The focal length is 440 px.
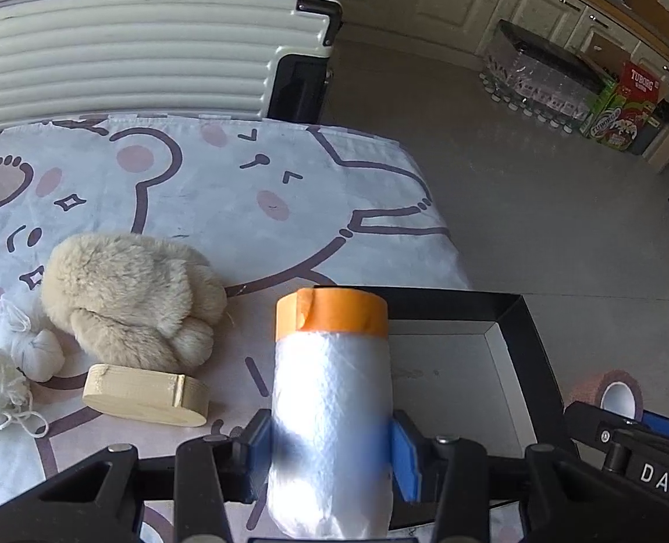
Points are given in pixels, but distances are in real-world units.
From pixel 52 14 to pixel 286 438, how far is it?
0.526 metres

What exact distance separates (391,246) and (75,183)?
1.175 feet

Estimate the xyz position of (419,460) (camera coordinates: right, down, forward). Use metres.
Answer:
(0.022, 0.048, 0.101)

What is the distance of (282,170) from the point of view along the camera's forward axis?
1.643 feet

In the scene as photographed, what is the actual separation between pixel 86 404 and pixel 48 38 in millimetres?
427

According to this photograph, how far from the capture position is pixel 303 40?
47.7 cm

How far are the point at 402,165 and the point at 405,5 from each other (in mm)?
969

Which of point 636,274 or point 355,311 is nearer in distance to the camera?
point 355,311

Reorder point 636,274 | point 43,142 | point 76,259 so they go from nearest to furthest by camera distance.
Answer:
point 76,259, point 43,142, point 636,274

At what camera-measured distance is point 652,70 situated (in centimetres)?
138.4

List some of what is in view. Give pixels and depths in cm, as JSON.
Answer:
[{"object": "beige oval block", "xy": [147, 395], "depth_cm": 26.0}, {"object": "beige plush toy", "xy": [130, 296], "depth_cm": 27.6}, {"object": "tape roll", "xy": [607, 395], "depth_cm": 18.6}, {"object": "black box", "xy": [531, 354], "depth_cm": 35.1}, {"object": "white suitcase", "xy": [147, 46], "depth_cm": 43.5}, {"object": "bear-print cloth", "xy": [217, 186], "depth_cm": 45.7}]

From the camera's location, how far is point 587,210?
1029 mm

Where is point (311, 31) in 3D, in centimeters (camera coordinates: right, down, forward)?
(-2.7, -29.3, 46.9)

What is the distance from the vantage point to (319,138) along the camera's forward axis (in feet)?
1.793

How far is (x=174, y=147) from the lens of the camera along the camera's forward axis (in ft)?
1.572

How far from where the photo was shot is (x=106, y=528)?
5.6 cm

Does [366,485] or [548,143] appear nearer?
[366,485]

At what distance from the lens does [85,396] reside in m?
0.254
